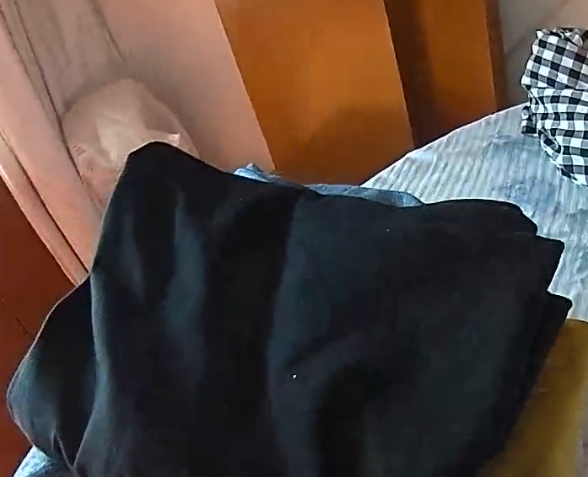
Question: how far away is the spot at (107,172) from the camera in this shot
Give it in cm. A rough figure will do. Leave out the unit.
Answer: 107

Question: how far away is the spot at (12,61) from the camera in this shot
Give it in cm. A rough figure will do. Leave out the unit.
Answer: 97

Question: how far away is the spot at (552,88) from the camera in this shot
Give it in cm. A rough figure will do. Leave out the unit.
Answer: 41

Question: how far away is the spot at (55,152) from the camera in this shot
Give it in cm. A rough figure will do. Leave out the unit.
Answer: 105

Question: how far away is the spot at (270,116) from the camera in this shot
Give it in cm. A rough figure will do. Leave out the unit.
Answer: 91

